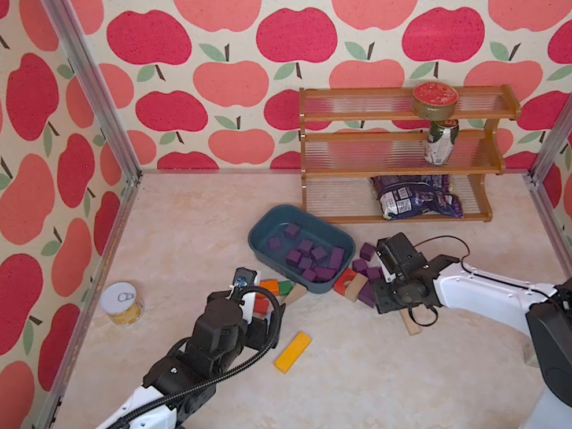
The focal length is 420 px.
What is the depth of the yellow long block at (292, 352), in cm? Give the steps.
Opposite edges: (276, 368), (309, 335)
Real size ≈ 9.5 cm
Size in pixels = √((309 - 276)² + (368 - 335)²) = 47 px
Distance = focal length × real size / size in pixels = 420 × 9.5 / 47 = 84.9 cm
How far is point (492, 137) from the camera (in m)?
1.054
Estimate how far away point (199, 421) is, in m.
0.823
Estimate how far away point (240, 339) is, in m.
0.697
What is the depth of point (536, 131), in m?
1.156
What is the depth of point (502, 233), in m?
1.103
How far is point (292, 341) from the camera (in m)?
0.905
